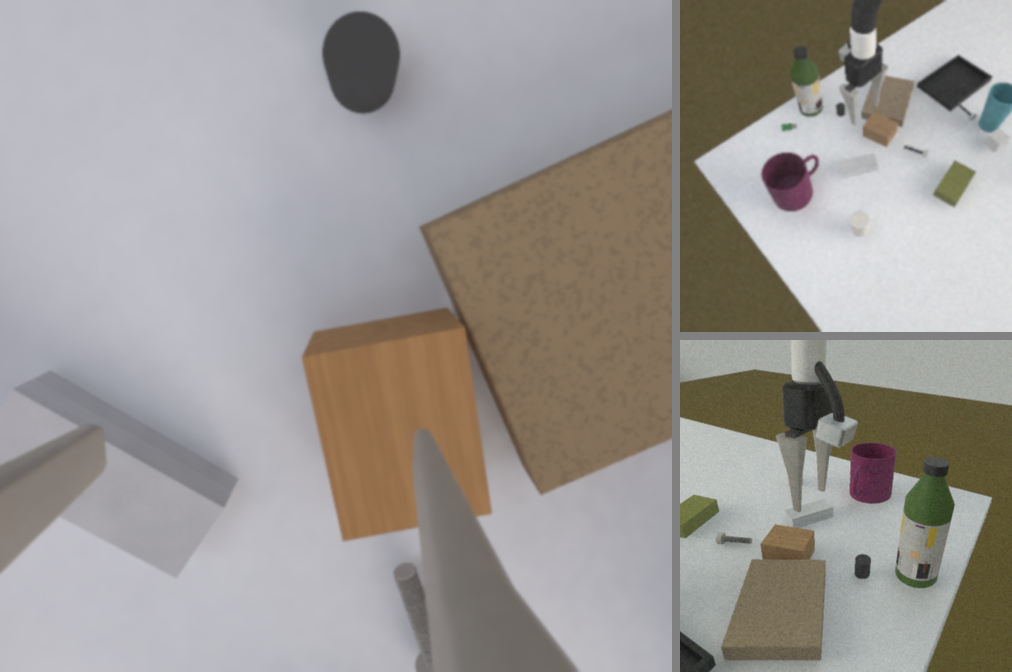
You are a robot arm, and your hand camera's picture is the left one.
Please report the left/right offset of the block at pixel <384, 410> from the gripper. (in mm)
28 mm to the right.
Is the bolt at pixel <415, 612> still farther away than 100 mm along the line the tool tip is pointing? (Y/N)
N.
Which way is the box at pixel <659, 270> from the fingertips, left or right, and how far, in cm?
12.0 cm to the right.
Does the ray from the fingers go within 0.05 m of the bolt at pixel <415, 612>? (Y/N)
N.
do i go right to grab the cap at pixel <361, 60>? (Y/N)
Y.
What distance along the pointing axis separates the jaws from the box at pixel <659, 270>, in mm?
68 mm.
